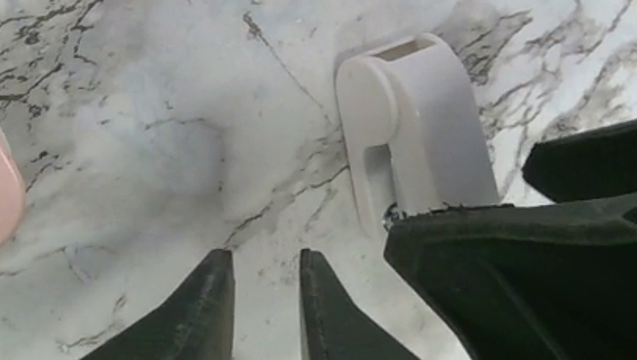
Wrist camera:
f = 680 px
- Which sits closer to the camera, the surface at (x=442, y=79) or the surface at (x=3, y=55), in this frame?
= surface at (x=3, y=55)
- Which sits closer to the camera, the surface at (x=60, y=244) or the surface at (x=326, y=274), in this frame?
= surface at (x=326, y=274)
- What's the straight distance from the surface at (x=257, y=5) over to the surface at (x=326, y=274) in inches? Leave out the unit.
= 3.4
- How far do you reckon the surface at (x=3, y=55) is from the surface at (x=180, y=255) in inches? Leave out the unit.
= 2.7
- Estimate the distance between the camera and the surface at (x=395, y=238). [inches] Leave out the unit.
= 6.7
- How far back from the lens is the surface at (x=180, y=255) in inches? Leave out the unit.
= 7.3
